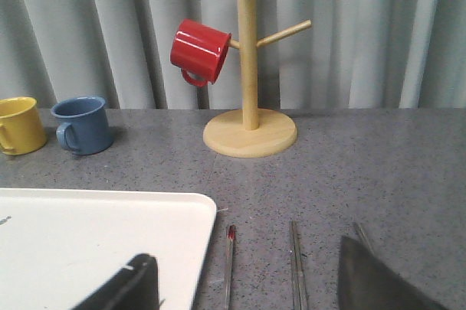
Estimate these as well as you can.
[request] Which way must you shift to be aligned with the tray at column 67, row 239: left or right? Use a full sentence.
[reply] Compared with the jaws, the tray at column 67, row 239 is off to the left.
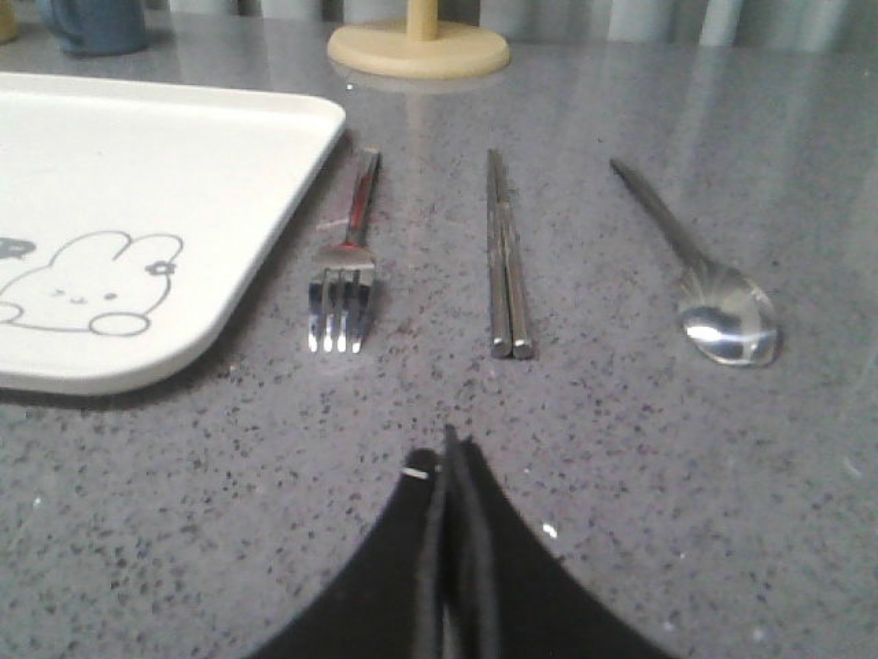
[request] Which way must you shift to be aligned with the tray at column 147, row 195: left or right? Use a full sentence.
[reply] Compared with the jaws, the tray at column 147, row 195 is off to the left.
